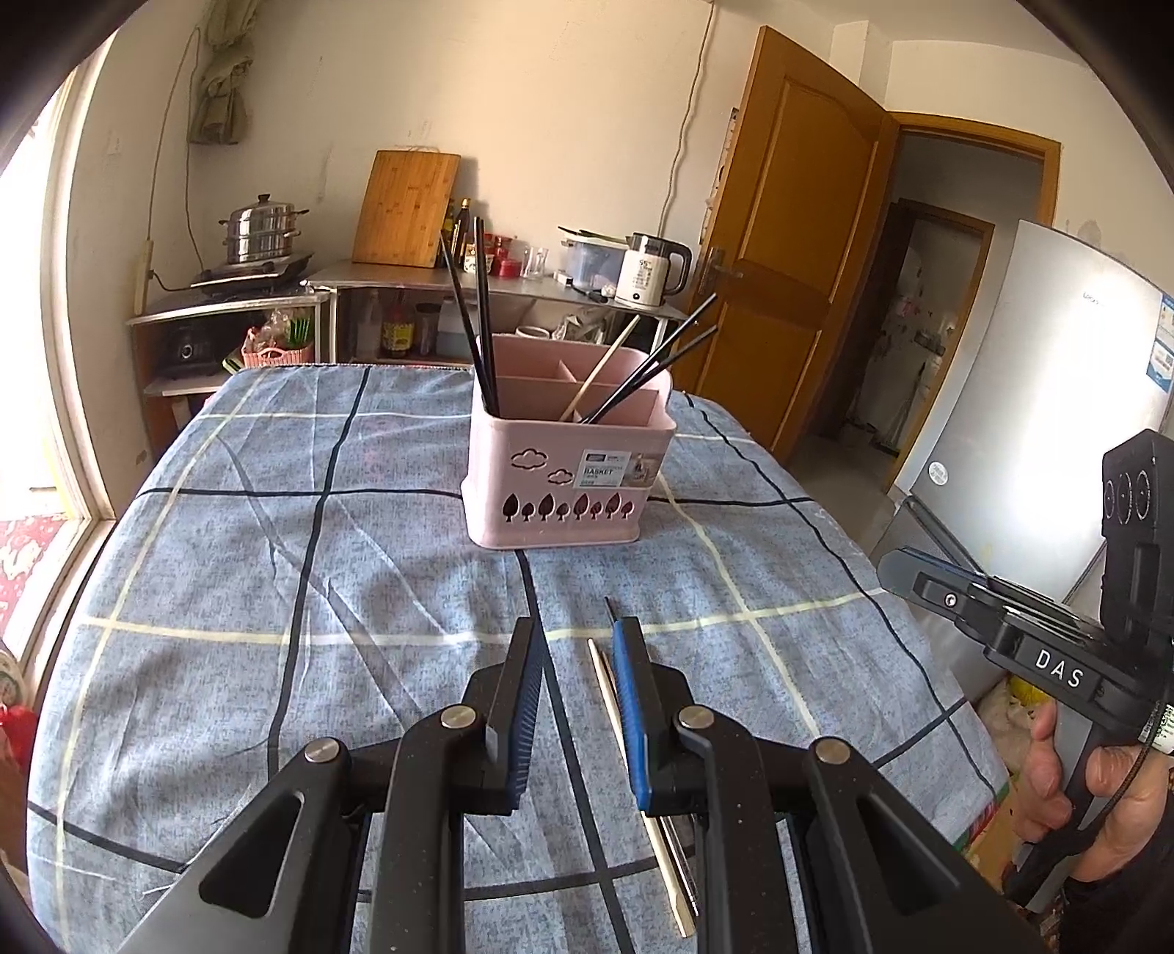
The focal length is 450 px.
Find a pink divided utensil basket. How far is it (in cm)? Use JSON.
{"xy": [544, 481], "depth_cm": 32.9}
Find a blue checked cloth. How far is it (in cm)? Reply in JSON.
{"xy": [352, 494], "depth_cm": 34.7}
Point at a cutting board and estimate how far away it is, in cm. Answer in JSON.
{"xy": [409, 187], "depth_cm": 116.6}
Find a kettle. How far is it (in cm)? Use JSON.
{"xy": [642, 282], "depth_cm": 123.0}
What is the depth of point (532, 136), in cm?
119.3
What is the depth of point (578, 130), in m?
1.206
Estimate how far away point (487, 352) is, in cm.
28.5
